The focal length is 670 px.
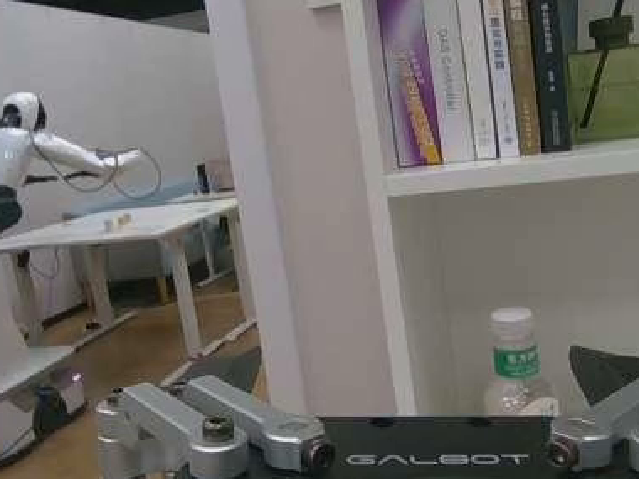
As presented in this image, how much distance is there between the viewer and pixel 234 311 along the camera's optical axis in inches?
170.30

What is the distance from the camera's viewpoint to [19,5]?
14.778ft

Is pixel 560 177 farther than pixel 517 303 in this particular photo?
No

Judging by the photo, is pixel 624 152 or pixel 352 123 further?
pixel 352 123

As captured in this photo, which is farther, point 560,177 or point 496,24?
point 496,24

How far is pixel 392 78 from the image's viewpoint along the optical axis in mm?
616

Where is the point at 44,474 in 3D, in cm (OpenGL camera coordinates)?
(-100.3, -86.3, -256.8)

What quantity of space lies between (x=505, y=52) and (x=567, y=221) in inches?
10.90

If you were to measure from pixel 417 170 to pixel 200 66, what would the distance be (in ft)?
20.323

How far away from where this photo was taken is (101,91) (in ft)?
17.085

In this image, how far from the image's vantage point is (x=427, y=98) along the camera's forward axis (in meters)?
0.611

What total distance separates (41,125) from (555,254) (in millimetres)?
2866

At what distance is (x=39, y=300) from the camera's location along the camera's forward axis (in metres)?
4.460

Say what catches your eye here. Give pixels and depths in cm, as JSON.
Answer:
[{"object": "green-labelled bottle", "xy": [515, 368], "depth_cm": 59.9}]

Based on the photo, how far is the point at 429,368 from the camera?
2.288ft

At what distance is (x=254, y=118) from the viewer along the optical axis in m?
0.864

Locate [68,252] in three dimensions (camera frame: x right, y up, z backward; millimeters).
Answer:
(-1721, -86, -4739)

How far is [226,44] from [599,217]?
514 millimetres
